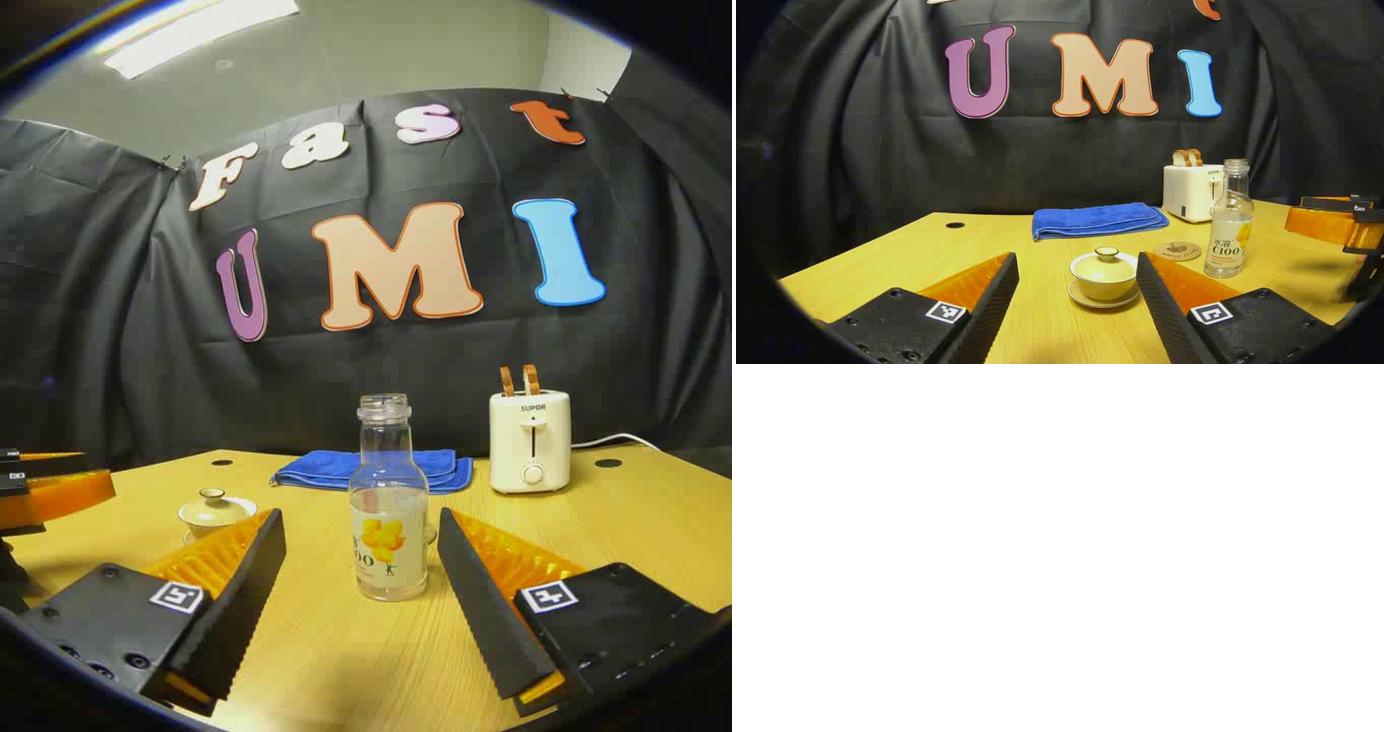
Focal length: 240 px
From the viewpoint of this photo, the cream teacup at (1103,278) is 24.0 cm away.
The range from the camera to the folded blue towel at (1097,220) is 57.9 cm.
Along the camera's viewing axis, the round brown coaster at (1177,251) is 38.3 cm out.
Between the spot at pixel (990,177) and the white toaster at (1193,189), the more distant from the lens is the spot at pixel (990,177).
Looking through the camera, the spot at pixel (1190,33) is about 59.6 cm away.
